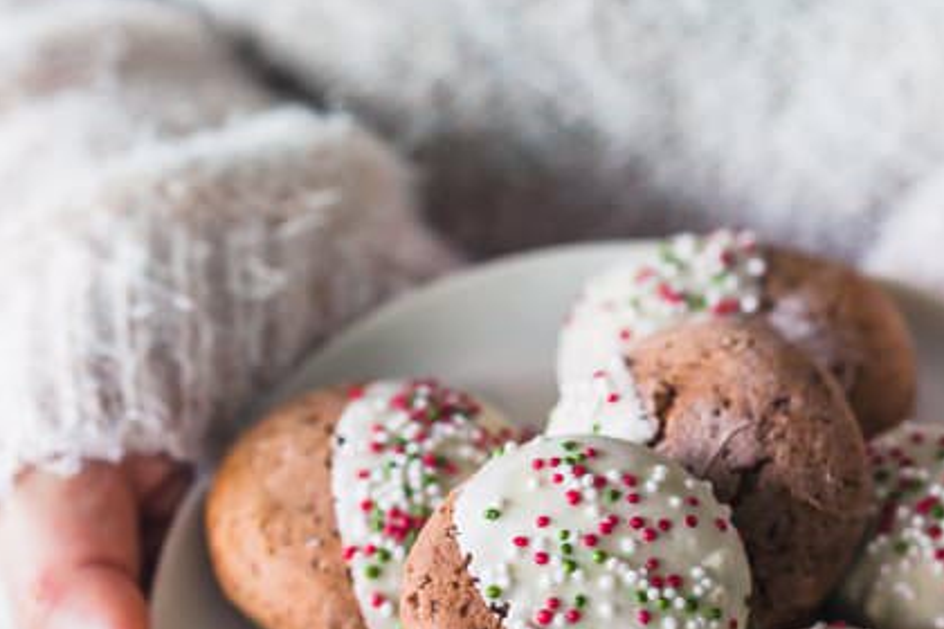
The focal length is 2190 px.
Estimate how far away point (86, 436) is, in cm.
44.0
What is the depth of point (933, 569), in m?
0.404
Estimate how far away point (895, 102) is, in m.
0.514
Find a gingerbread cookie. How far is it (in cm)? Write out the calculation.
Pixel: (729, 293)
Endpoints: (563, 333), (900, 320)
Apparent size = √((900 - 563)² + (333 - 320)²) = 337 px
Real size ≈ 6.8 cm
Depth = focal length × real size / apparent size = 2190 × 6.8 / 337 = 44.2 cm
